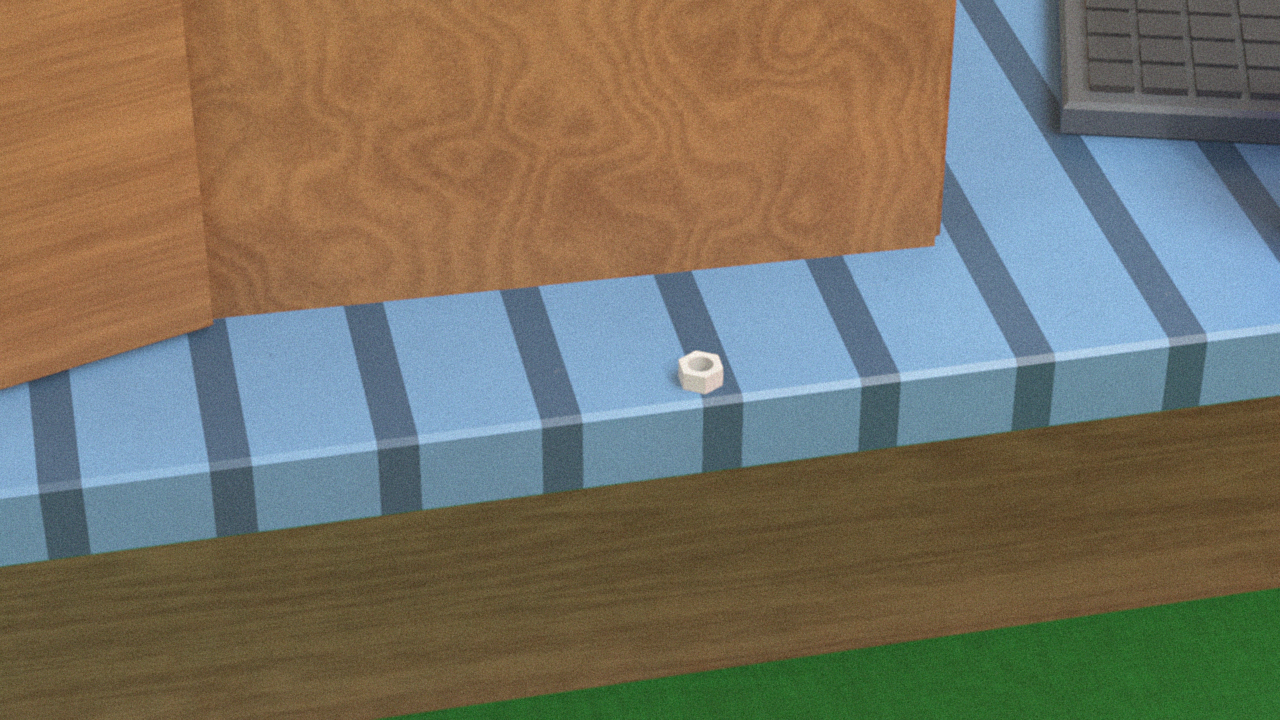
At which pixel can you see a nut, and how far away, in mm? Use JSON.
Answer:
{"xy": [700, 372], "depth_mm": 962}

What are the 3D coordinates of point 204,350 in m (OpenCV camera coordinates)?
(-0.141, -0.003, 0.983)

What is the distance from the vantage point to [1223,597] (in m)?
2.234

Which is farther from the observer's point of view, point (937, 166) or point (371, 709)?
point (371, 709)

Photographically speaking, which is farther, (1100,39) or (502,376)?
(1100,39)

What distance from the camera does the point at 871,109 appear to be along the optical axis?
99.6 cm

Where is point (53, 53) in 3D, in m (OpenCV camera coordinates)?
(-0.175, -0.092, 0.907)

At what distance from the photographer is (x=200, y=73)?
94.3 centimetres

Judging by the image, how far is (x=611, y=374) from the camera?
0.972 meters

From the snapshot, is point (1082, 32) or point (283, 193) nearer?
point (283, 193)

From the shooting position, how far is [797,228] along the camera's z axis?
1018 millimetres

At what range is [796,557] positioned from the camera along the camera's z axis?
2125 millimetres

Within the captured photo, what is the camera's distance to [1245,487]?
2.178 meters

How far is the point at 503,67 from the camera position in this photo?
96.2cm

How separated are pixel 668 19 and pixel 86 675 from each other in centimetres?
119.6

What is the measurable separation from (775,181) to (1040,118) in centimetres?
14.1

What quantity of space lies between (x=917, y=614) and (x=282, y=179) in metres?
1.273

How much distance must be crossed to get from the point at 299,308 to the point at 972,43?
29.6 centimetres
